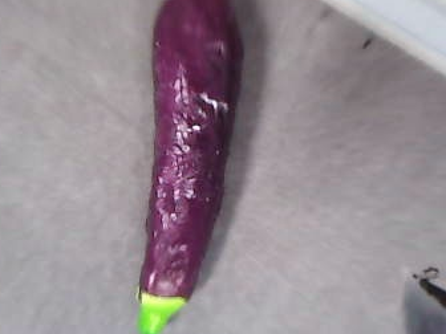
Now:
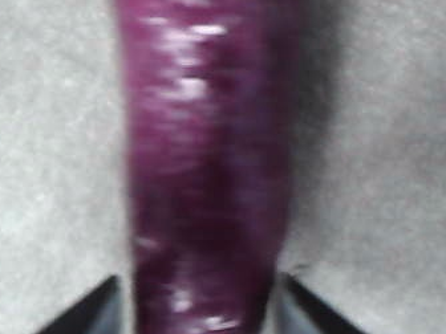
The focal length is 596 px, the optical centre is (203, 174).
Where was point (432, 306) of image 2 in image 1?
[278, 255]
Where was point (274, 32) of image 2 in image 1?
[217, 129]
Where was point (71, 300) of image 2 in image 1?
[102, 236]
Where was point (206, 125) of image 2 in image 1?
[186, 162]
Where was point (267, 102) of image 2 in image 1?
[211, 156]
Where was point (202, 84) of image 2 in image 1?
[186, 146]
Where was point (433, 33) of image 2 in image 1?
[290, 130]
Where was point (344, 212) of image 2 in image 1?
[243, 206]
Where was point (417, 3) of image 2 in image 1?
[285, 115]
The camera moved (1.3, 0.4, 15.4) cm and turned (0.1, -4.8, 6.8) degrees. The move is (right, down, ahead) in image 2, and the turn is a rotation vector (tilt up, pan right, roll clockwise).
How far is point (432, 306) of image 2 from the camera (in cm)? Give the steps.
In image 1: (278, 255)
Lens distortion: small
Without the rotation = (278, 255) rotated by (-0.1, 4.8, -6.8) degrees = (339, 245)
Disparity in x = 339 - 432 = -93 px
Pixels from centre = 339 - 203 = 136 px
Depth = (focal length * move right - pixels from centre * move ahead) / disparity = (596 * 1.3 - 136 * 15.4) / (-93) = (774.8 - 2094.4) / (-93) = -1319.6 / (-93) = 14.2 cm
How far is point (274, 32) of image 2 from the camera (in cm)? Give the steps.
In image 1: (217, 129)
Lens distortion: small
Without the rotation = (217, 129) rotated by (-0.1, 4.8, -6.8) degrees = (262, 125)
Disparity in y = 125 - 32 = 93 px
Pixels from centre = 125 - 174 = -49 px
Depth = (focal length * move down - pixels from centre * move ahead) / disparity = (596 * 0.4 - (-49) * 15.4) / 93 = (238.4 - (-754.6)) / 93 = 993 / 93 = 10.7 cm
